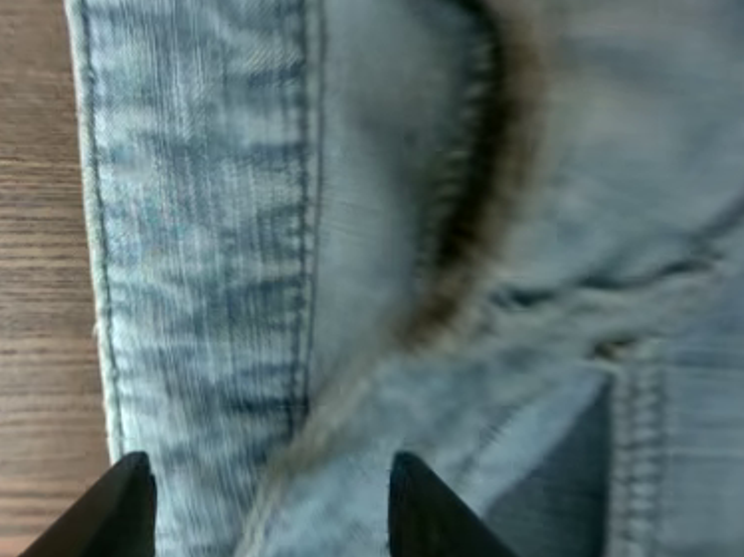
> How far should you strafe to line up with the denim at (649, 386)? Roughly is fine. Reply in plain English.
Relative to the jaws, the side-to-side position of the denim at (649, 386) is 8 centimetres right.
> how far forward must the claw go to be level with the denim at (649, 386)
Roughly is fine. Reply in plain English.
Depth-wise, along the approach, the denim at (649, 386) lies in front of the fingers by 4 centimetres.
